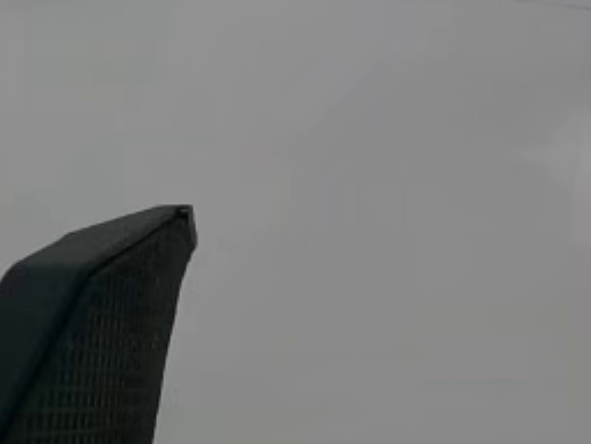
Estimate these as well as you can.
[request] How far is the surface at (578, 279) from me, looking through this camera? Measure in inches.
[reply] 8.0 inches
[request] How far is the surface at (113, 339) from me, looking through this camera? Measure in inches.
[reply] 3.2 inches
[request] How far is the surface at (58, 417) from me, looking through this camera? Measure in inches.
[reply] 2.8 inches
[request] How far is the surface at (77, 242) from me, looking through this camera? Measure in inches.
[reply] 3.4 inches
